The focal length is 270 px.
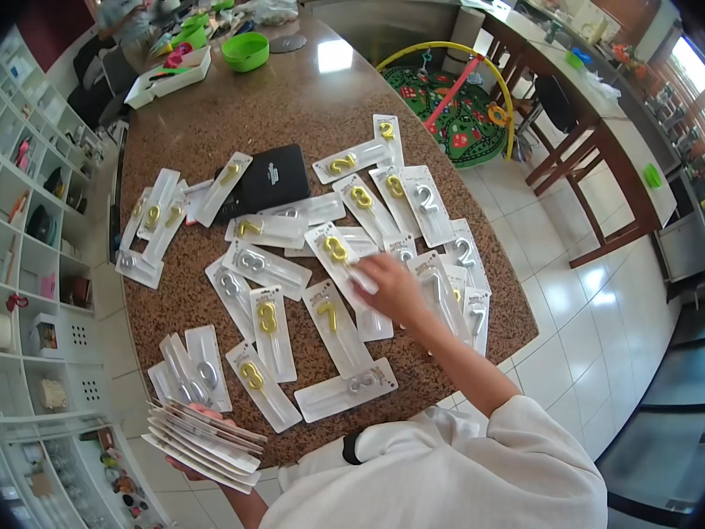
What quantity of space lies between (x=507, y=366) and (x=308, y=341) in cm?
130.9

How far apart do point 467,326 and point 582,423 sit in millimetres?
1735

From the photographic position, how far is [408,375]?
42.0 centimetres

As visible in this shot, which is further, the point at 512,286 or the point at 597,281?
the point at 597,281

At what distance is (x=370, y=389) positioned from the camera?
0.409 meters

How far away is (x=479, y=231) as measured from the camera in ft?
1.629

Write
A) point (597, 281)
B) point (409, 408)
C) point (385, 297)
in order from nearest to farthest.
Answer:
1. point (385, 297)
2. point (409, 408)
3. point (597, 281)

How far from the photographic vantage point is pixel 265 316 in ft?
1.416

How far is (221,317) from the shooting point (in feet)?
1.439

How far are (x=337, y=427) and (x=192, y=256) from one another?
0.415m

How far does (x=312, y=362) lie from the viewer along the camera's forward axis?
16.61 inches

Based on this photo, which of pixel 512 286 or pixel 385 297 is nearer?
pixel 385 297

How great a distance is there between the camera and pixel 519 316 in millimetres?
453

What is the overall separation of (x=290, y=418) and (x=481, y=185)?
1.671 metres

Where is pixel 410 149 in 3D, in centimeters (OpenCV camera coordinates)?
(12.6, -25.3, 54.9)

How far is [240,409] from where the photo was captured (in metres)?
0.393

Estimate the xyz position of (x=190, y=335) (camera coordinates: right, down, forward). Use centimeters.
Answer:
(-29.8, 12.9, 42.4)

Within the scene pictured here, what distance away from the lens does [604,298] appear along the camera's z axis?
1.272 meters

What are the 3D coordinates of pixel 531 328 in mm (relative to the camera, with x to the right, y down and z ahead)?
(357, 126, 446)

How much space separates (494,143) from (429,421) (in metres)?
1.601

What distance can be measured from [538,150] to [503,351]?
6.406ft

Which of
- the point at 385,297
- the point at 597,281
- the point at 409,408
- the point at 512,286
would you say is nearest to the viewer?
the point at 385,297

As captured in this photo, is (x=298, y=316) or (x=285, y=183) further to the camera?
(x=285, y=183)
